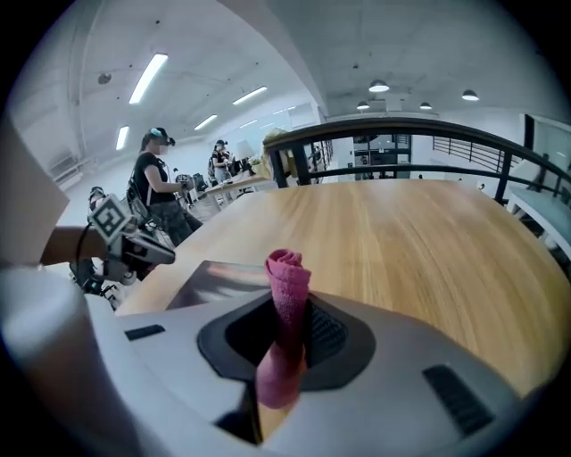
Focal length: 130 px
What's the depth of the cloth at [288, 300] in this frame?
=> 8.6 centimetres.
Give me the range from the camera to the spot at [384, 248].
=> 21.6 centimetres.
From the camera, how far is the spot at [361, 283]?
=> 17.6 centimetres.
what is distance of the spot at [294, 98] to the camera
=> 371.6 centimetres.
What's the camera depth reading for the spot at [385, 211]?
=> 30.9 centimetres.
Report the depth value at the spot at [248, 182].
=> 122.6 centimetres.
